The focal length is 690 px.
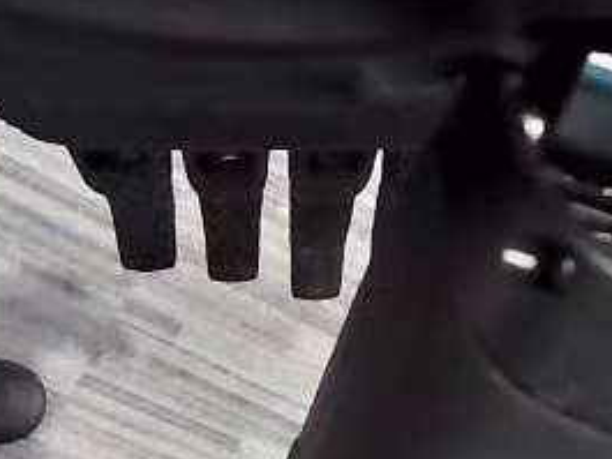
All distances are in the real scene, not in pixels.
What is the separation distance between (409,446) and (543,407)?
1.3 cm

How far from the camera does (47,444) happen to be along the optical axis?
0.630 metres

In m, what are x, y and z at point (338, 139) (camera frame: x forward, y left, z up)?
(0.073, -0.003, 0.009)

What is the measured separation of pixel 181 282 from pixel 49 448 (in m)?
0.194

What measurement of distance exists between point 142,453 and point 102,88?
0.648 meters

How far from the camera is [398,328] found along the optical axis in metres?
0.066

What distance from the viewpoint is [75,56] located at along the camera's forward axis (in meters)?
0.060

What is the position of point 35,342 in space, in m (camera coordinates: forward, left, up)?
(0.635, 0.246, -0.105)

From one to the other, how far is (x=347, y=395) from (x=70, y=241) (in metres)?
0.621

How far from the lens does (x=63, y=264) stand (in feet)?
2.126

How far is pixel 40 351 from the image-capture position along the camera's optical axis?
63.6cm

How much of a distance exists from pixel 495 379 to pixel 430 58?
2.7 cm

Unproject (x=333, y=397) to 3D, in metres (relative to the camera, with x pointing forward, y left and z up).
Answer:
(0.077, -0.003, -0.019)

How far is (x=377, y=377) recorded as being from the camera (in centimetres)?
6.8

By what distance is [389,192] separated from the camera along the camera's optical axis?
7.7cm

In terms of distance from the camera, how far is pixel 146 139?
0.075 metres

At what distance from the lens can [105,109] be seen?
0.227 feet

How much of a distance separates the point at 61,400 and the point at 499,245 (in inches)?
25.55
